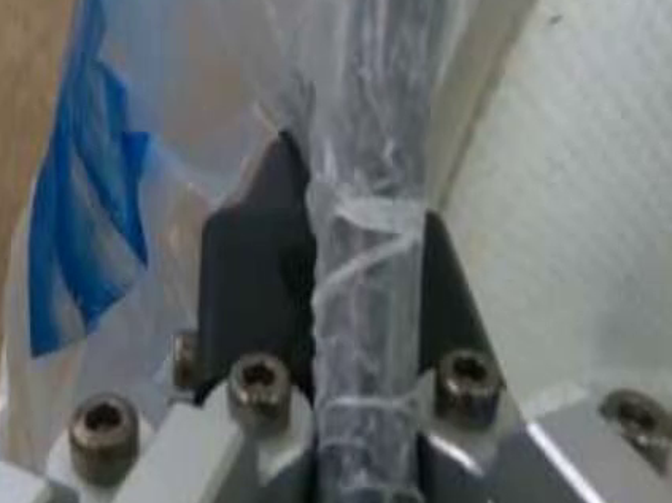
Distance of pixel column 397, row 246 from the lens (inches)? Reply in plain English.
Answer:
The camera sees pixel column 397, row 246 at a depth of 3.9 inches.
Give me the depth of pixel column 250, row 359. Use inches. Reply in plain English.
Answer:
The range from the camera to pixel column 250, row 359 is 3.9 inches.
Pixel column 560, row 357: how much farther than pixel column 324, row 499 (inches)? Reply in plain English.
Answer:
In this image, pixel column 560, row 357 is behind pixel column 324, row 499 by roughly 3.0 inches.
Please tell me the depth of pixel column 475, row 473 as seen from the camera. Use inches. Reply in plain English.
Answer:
From the lens, pixel column 475, row 473 is about 3.7 inches away.
